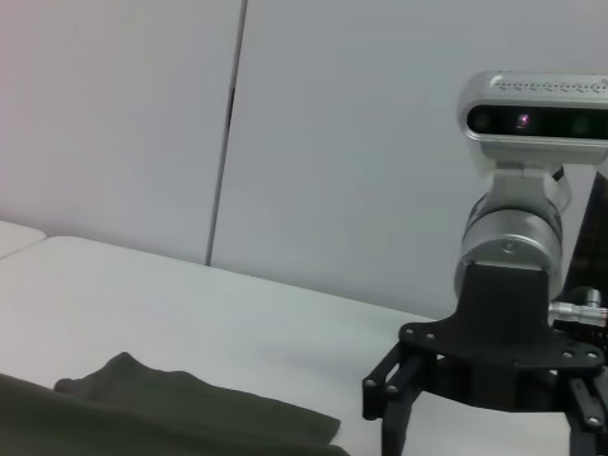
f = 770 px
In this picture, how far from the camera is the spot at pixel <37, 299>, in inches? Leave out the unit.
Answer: 28.0
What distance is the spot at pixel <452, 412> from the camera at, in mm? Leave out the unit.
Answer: 631
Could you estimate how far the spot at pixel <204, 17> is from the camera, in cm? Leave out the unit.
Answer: 84.1
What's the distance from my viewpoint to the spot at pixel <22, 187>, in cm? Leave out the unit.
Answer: 92.2
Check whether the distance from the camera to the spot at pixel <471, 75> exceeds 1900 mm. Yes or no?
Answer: No.
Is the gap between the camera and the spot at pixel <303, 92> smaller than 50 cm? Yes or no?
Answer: No.
